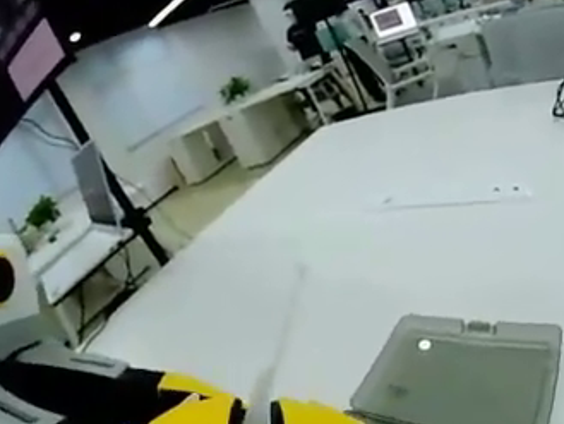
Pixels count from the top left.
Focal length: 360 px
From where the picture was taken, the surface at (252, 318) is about 49.8 cm away.
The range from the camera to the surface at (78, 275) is 73.3 cm.
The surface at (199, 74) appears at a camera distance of 560.6 cm.
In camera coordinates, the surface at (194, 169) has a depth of 490.3 cm.
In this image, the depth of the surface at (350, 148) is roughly 96.2 cm.
